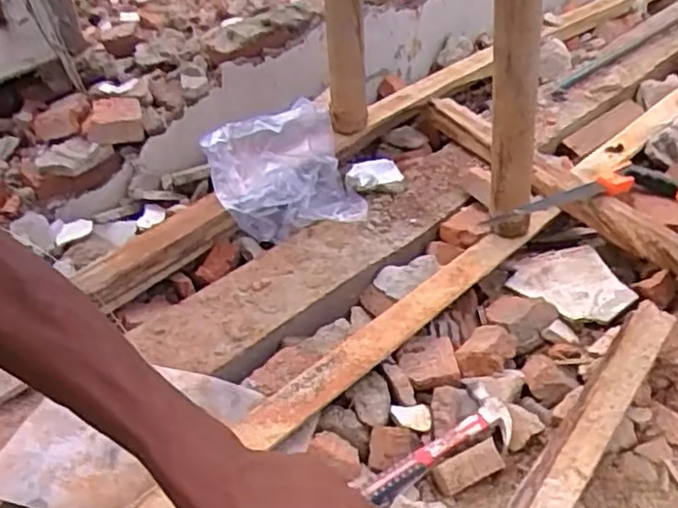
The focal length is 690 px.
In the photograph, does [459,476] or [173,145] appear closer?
[459,476]

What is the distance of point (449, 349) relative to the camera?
3.383 feet

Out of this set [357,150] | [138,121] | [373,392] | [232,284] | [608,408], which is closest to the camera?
[608,408]

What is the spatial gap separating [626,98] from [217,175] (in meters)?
0.997

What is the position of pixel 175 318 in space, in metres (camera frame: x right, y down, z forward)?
(-0.263, 0.104, 1.110)

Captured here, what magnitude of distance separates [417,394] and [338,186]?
0.489 meters

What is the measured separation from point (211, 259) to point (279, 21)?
64.2 centimetres

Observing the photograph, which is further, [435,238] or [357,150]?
[357,150]

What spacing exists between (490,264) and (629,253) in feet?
0.824

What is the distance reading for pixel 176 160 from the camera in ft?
4.570

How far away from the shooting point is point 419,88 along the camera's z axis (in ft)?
5.162

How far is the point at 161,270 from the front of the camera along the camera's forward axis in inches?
46.43

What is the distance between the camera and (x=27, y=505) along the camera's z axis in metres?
0.811

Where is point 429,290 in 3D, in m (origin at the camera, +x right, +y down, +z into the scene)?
(0.141, 0.057, 1.080)

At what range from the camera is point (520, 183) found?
1.130 meters

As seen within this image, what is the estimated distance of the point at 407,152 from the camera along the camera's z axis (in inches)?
60.28

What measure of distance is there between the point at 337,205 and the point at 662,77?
101.6 cm

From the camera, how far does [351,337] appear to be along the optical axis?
3.354 ft

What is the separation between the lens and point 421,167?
4.679 ft

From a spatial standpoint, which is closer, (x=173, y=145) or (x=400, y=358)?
(x=400, y=358)

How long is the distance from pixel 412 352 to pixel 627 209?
0.456 m

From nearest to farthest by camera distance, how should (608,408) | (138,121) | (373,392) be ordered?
(608,408) < (373,392) < (138,121)

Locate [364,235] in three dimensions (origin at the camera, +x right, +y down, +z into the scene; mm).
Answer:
(46, -35, 1263)
